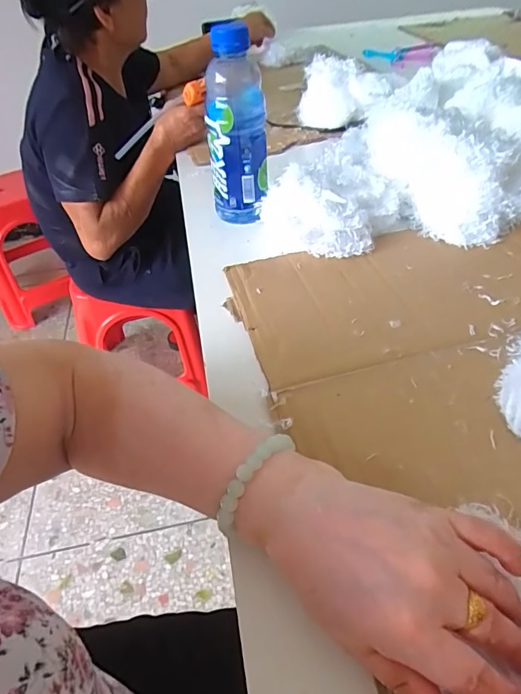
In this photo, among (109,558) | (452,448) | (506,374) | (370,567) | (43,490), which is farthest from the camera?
(43,490)

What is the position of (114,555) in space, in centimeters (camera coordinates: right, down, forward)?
(-35.7, 50.8, 105.1)

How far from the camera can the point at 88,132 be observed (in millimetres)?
718

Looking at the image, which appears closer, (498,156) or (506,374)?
(506,374)

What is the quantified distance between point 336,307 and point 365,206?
0.508 feet

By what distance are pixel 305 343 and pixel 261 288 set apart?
9.9 cm

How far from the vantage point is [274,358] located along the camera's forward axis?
393 millimetres

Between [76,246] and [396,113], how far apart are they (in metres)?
0.669

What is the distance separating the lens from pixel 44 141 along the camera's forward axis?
738 mm

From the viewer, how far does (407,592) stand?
0.201 m

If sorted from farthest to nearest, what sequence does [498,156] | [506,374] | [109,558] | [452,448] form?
[109,558] > [498,156] > [506,374] > [452,448]

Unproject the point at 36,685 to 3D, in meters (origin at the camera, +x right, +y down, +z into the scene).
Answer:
(-0.093, 0.140, 0.178)

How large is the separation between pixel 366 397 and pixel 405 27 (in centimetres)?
173.5

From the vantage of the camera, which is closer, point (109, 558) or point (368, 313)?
point (368, 313)

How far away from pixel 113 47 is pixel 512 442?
3.004 feet

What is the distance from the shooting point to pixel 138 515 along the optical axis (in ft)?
3.678

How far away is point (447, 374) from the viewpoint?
37.1 cm

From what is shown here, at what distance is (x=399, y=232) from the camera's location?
54.9 cm

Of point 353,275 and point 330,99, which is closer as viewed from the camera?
point 353,275

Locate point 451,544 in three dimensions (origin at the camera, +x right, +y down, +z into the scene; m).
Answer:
(0.094, 0.097, 0.219)

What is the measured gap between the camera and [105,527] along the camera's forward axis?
1105 mm

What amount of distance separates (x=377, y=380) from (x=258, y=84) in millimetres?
362

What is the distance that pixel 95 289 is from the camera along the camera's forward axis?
99.7cm
